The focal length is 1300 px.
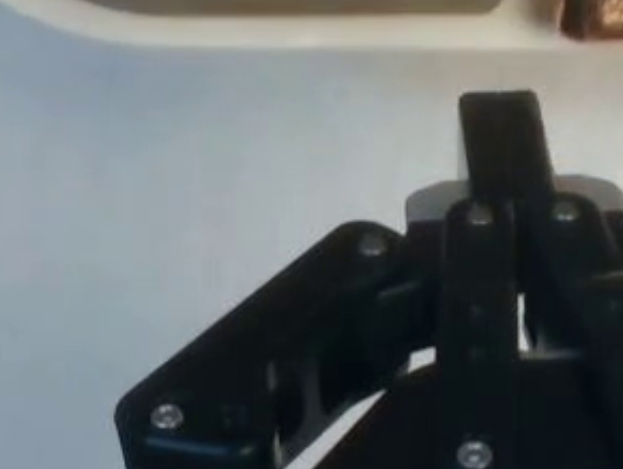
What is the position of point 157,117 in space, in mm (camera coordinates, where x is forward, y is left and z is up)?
(451, 52, 40)

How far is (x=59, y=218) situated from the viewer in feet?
1.526

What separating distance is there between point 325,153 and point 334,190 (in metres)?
0.013

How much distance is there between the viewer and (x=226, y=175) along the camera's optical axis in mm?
455

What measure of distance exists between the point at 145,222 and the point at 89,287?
33 mm

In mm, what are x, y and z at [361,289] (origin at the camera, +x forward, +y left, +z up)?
(182, -7, -8)

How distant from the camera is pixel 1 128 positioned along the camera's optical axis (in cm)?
45.7

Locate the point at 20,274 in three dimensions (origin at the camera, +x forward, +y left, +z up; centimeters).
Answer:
(47.2, 10.5, -1.4)

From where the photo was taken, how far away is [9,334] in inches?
18.87

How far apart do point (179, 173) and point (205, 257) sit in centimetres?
3.1

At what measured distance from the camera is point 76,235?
466 mm

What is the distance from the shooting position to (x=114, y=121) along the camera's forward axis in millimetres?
453

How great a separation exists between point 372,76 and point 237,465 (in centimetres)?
29.6

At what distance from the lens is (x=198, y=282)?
18.38 inches

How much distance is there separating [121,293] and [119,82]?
2.98 inches

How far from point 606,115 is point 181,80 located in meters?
0.142

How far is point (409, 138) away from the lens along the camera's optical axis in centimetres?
44.6

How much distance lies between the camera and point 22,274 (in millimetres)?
472
